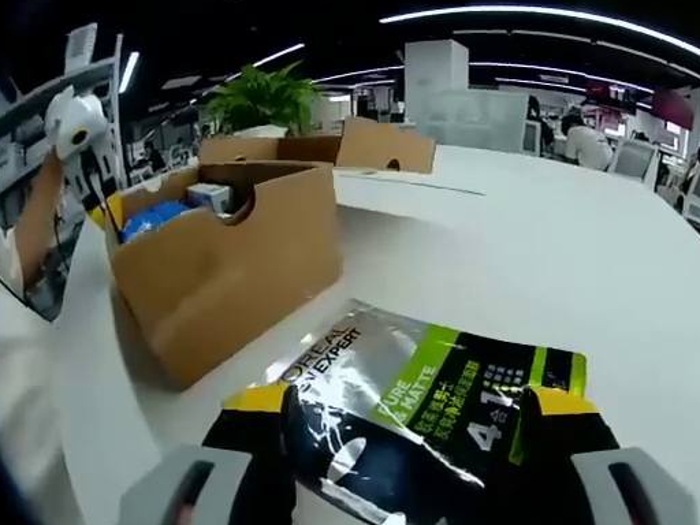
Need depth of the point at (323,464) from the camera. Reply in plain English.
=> Maybe 10.4 centimetres.
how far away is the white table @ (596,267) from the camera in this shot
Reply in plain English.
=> I'd say 20.4 centimetres.
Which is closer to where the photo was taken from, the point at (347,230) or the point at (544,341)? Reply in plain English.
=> The point at (544,341), by the look of it.
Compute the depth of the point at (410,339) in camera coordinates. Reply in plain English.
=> The camera is 15.8 centimetres from the point at (410,339).
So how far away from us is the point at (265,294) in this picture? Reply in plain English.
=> Looks like 18.2 centimetres.
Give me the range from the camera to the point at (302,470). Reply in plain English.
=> I'd say 10.2 centimetres.
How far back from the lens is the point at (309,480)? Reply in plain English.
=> Depth: 9.7 centimetres.
